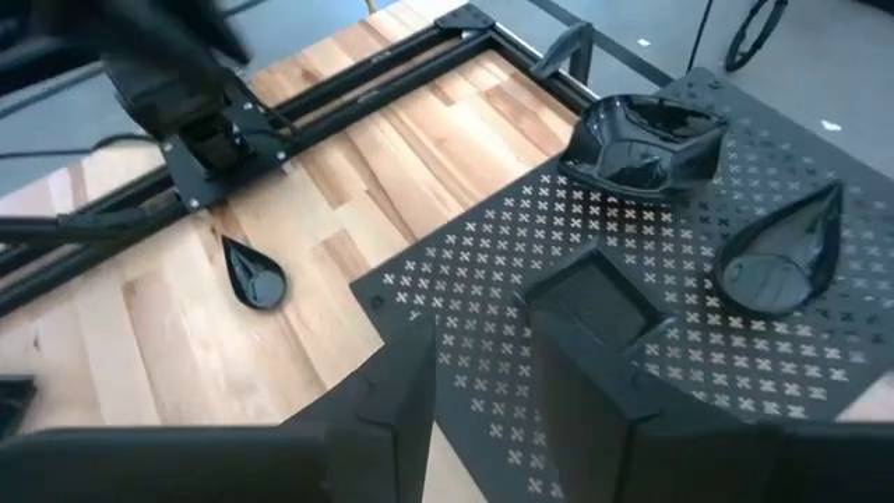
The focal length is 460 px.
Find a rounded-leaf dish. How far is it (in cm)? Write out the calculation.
Position in the image: (636, 140)
Endpoints: (576, 127), (716, 166)
Size in the image = √((716 − 576)² + (166 − 127)²) = 145 px
True size ≈ 8.8 cm
Depth = focal length × true size / size in the image = 460 × 8.8 / 145 = 27.9 cm
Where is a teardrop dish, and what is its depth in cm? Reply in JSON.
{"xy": [780, 259], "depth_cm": 24.3}
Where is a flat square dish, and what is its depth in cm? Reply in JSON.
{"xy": [595, 302], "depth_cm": 25.1}
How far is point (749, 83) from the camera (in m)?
1.643
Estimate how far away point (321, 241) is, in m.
0.477
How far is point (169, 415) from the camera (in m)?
0.400
